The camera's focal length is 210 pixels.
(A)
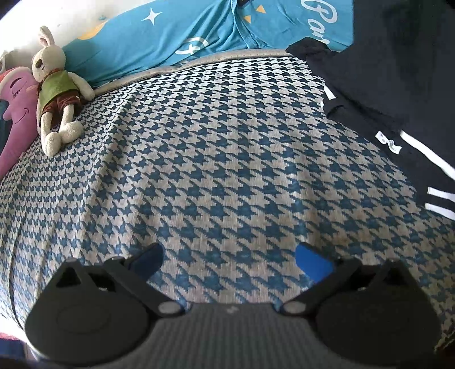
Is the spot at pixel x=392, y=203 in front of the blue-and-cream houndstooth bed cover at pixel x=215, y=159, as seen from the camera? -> yes
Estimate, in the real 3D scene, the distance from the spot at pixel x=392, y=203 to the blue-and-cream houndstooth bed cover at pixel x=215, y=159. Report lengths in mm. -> about 180 mm
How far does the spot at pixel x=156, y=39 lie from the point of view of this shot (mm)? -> about 342 mm
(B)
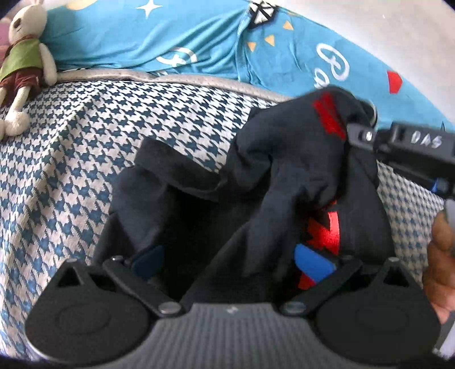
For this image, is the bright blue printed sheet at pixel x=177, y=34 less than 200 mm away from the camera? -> no
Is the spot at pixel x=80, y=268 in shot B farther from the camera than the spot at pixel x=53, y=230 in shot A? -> no
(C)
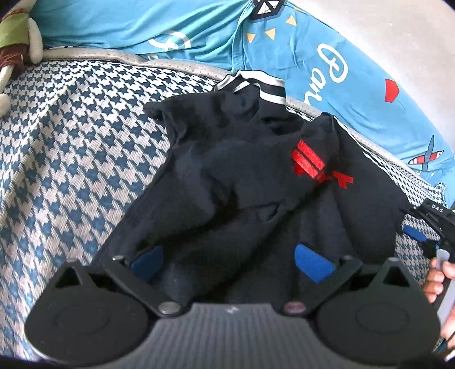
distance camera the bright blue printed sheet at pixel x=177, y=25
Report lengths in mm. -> about 252 mm
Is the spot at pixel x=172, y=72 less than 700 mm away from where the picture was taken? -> yes
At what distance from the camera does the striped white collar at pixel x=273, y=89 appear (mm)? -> about 173 mm
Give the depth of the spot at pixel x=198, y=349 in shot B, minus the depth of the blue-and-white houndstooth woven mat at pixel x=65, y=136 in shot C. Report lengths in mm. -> -132 mm
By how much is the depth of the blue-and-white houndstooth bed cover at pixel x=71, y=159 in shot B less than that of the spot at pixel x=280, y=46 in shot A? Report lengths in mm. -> 169 mm
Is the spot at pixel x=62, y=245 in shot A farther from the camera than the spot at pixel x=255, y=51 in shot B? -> no
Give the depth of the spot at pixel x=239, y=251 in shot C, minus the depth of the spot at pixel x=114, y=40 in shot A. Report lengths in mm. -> -146 mm
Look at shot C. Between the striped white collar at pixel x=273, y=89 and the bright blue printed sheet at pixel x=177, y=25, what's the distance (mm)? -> about 232 mm
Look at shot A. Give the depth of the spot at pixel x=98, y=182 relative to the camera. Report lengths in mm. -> about 210 mm
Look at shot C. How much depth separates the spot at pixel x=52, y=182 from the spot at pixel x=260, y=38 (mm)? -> about 128 mm
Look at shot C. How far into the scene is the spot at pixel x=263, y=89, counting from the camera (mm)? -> about 179 mm
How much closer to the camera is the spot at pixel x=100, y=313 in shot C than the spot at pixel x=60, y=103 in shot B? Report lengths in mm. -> 187 mm
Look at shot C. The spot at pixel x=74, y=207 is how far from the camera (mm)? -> about 150 mm
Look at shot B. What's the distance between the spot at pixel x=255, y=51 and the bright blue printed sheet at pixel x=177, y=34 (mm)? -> about 144 mm
